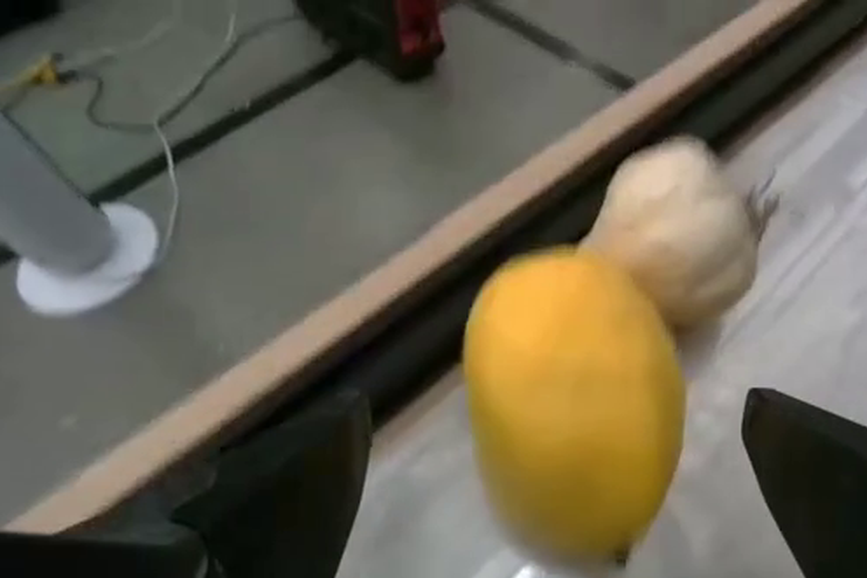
One statement says the yellow fruit at pixel 575,385 is right of the image centre; another says it is left. Which should be rejected, the second or the first? The second
Does the right side of the frame lie nearer to the yellow fruit at pixel 575,385 than the left side does? Yes
If the whitish bulb were nudged away from the picture's centre line, which way would it travel, left or right? Right
